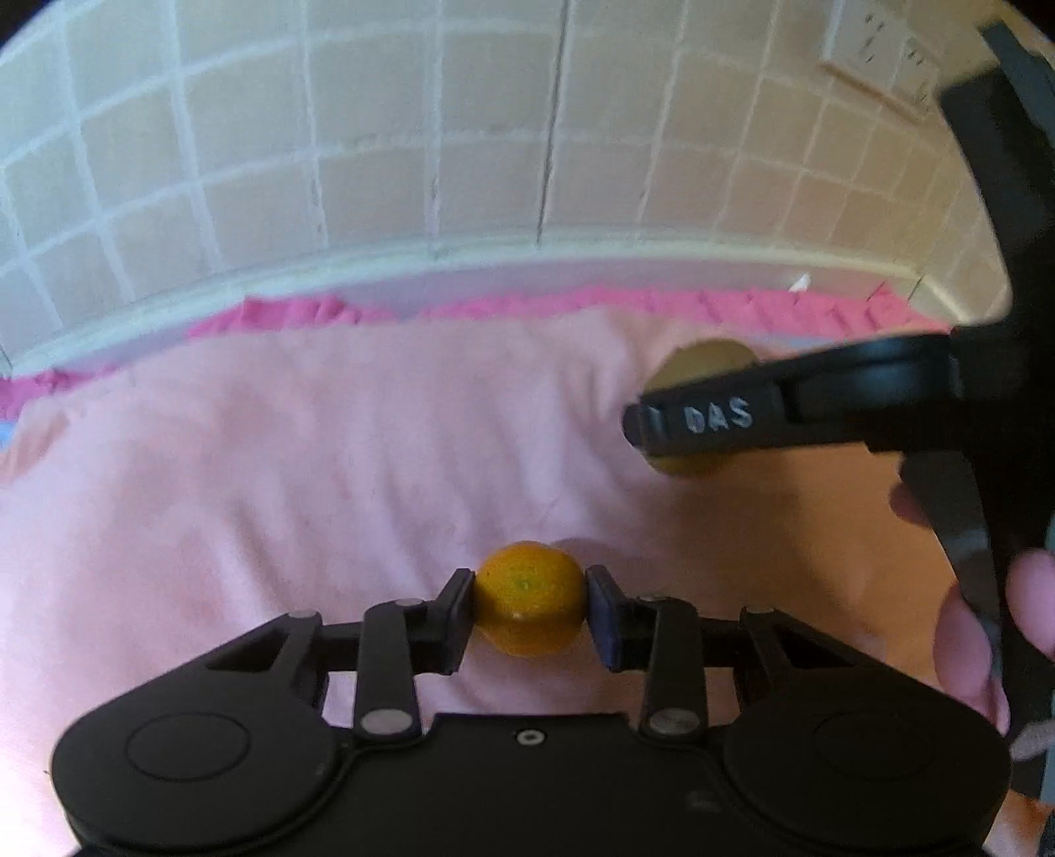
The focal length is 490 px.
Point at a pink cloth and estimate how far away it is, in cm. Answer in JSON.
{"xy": [229, 483], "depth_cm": 19.5}
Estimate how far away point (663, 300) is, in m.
0.336
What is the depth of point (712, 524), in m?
0.224
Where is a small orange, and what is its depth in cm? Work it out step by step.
Pixel: (529, 591)
Edges: (530, 541), (530, 656)
Size in the image = 656 - 541 = 115 px
Actual size ≈ 3.4 cm
Depth = focal length * actual size / size in the image = 490 * 3.4 / 115 = 14.5 cm
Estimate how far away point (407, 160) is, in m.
0.249
